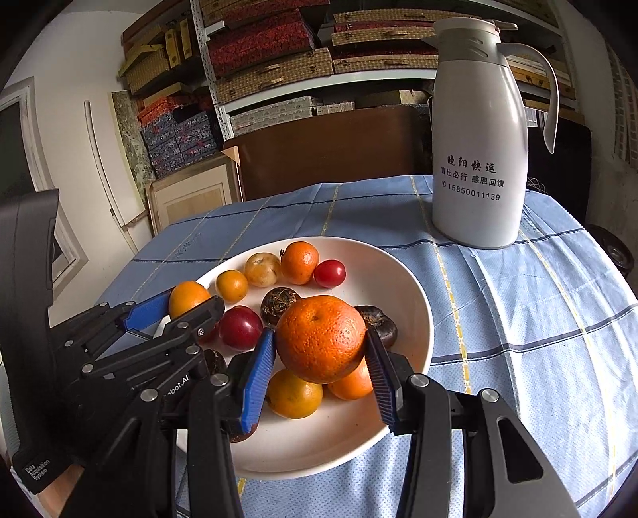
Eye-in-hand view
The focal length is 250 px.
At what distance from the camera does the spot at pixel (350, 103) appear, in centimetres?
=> ~89.5 cm
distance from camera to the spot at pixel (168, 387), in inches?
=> ~2.9 in
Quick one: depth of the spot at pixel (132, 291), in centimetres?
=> ~34.9 cm
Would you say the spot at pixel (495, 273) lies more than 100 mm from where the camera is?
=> yes
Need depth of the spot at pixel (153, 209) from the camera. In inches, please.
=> ~45.2 in
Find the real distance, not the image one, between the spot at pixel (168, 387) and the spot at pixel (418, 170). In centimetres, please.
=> ~110.9 cm
